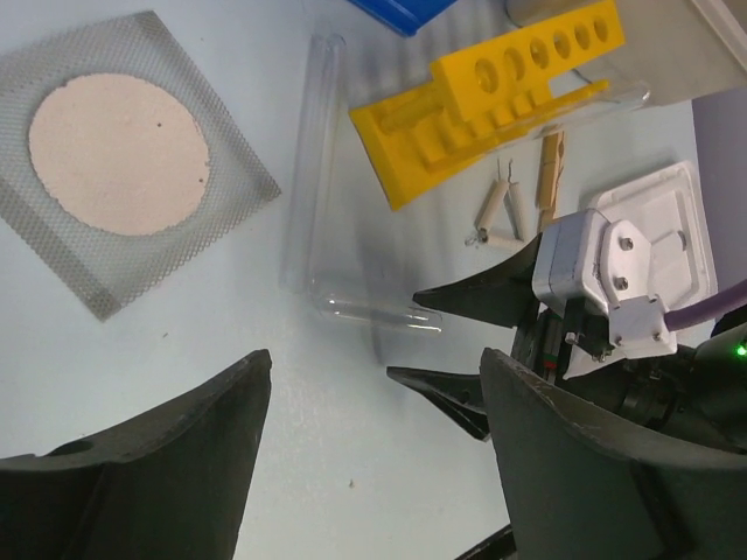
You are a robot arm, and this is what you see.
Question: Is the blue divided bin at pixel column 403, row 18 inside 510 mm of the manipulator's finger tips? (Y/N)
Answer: Y

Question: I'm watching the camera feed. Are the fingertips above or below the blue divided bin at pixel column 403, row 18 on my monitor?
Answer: below

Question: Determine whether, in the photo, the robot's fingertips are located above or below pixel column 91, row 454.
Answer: above

